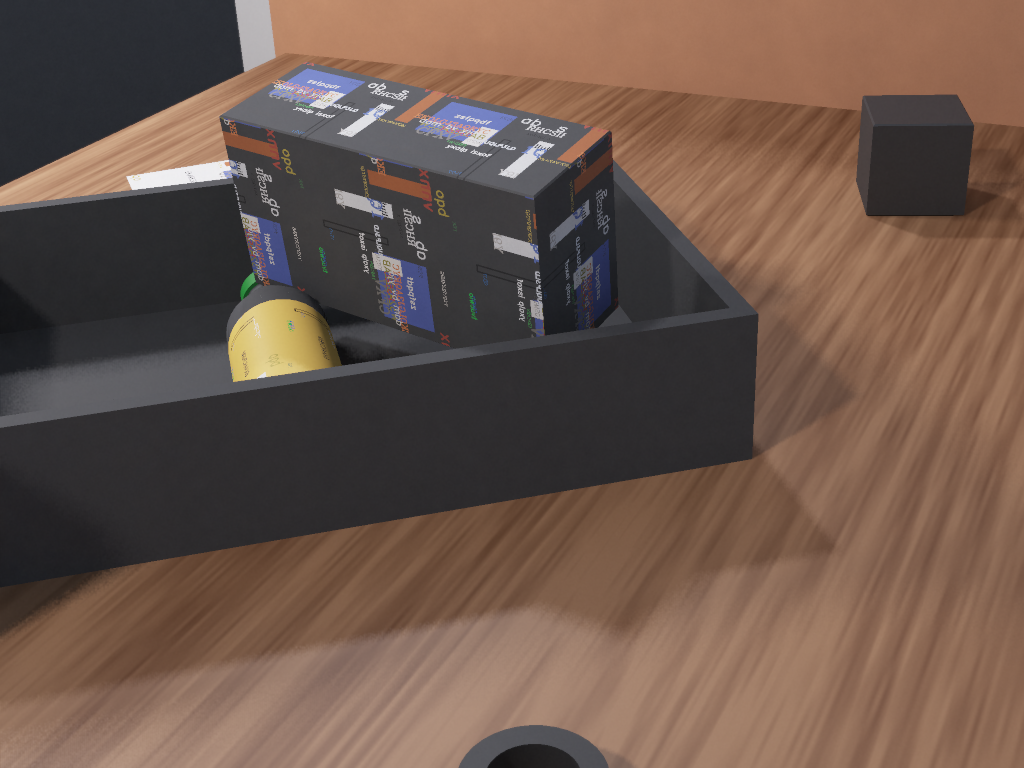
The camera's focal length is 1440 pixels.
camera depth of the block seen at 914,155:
901 millimetres.
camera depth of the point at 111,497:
599 millimetres.
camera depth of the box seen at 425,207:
659 millimetres.
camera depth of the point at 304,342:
676 millimetres.
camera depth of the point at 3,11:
5496 millimetres.
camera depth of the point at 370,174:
667 millimetres.
